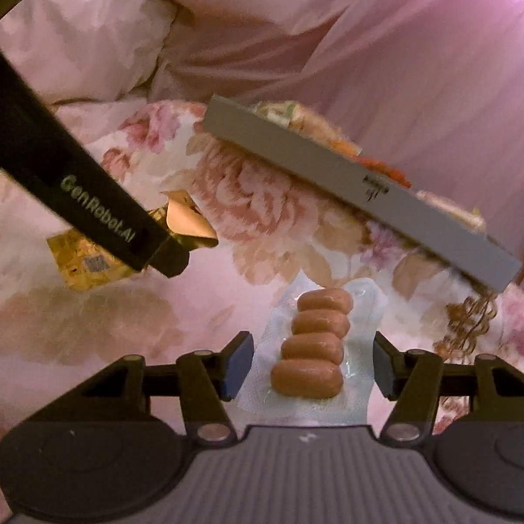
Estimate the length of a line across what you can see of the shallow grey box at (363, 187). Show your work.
Real size: about 3.5 cm
Endpoints: (354, 205), (372, 171)
Apparent size = sqrt((372 - 354)^2 + (205 - 171)^2) = 38 px
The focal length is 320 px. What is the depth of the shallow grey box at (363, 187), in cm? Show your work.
Depth = focal length * real size / apparent size = 320 * 3.5 / 38 = 29.5 cm
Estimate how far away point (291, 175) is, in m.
0.311
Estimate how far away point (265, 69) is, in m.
0.464
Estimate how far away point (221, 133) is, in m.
0.293
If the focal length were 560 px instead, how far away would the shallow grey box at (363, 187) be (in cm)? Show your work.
Depth = focal length * real size / apparent size = 560 * 3.5 / 38 = 51.6 cm
